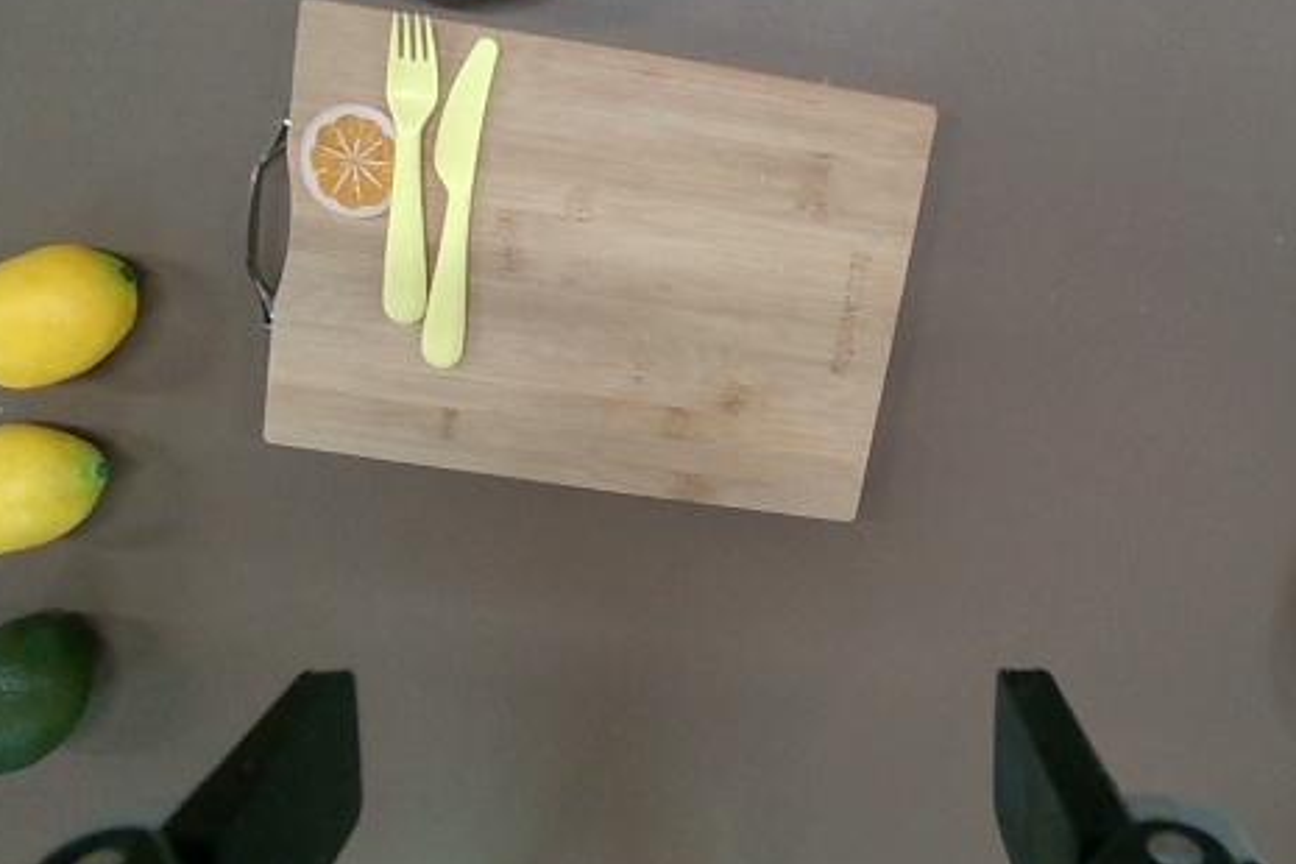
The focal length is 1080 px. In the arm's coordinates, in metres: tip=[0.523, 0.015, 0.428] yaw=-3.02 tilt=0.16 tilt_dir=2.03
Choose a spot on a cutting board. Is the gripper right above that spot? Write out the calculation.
Cutting board: pixel (692, 229)
Where the gripper would land: (682, 211)
Offset right in the picture ~ 0.005 m
Offset up in the picture ~ -0.010 m
Picture right, in the arm's axes = (cos(yaw), sin(yaw)) = (cos(-3.02), sin(-3.02)) = (-0.993, -0.121)
Picture up, in the arm's axes = (-sin(yaw), cos(yaw)) = (0.121, -0.993)
Move = offset right * picture right + offset up * picture up = 0.005 * (-0.993, -0.121) + (-0.010) * (0.121, -0.993) = (-0.006, 0.009) m
Goal = tip + move = (0.523, 0.015) + (-0.006, 0.009) = (0.517, 0.024) m
Distance to move = sqrt((-0.006)**2 + 0.009**2) = 0.011 m
Lined up (within 0.02 m)? 0.011 < 0.02, so yes
